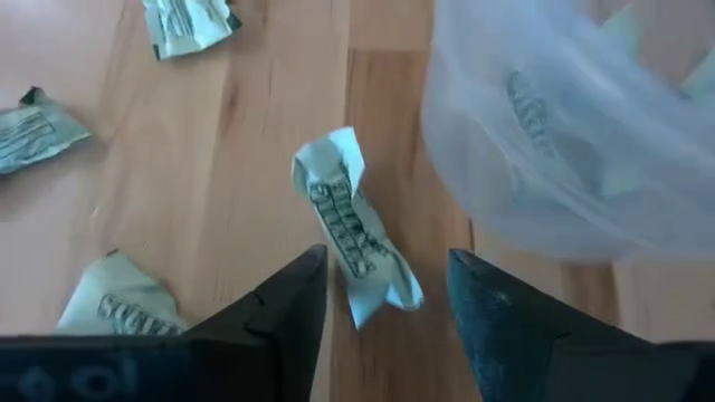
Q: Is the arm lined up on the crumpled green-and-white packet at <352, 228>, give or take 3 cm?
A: Yep.
